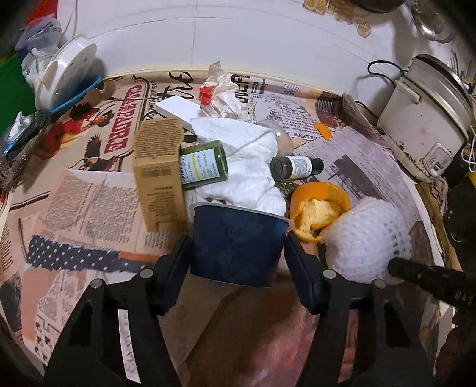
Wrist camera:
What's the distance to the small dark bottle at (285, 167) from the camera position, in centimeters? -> That's 19.0 cm.
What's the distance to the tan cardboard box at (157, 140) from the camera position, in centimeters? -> That's 14.0 cm.
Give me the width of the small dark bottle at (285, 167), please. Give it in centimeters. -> Something like 2.6 cm.
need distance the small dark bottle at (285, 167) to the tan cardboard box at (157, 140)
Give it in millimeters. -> My estimate is 129 mm.
